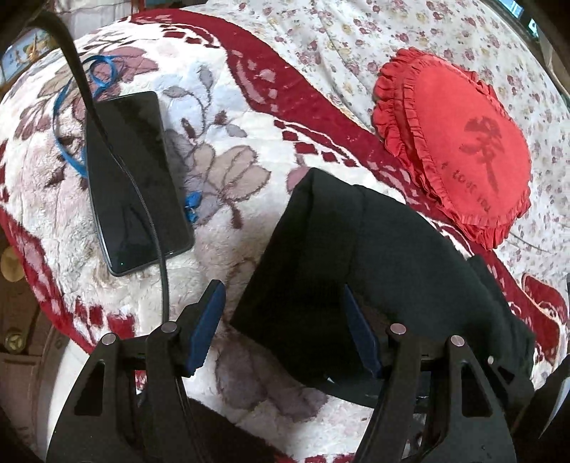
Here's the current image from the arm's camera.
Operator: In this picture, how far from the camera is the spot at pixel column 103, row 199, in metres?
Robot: ~0.126 metres
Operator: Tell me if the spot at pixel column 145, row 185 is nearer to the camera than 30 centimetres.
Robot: Yep
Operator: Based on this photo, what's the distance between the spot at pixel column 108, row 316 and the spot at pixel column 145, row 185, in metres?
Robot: ~0.112 metres
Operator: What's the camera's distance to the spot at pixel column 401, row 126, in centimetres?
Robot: ~28.9 centimetres
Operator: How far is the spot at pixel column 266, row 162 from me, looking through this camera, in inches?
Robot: ~8.8 inches
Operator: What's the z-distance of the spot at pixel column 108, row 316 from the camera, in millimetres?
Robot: ~126 millimetres
